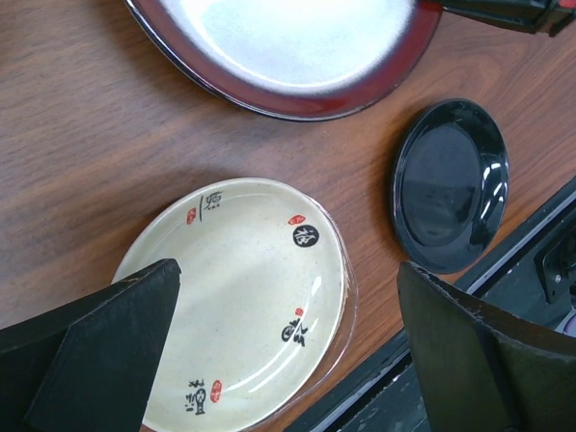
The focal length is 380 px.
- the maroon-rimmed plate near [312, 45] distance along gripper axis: 0.141 m
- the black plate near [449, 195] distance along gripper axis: 0.151 m
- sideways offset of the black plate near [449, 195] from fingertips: right: 0.136 m
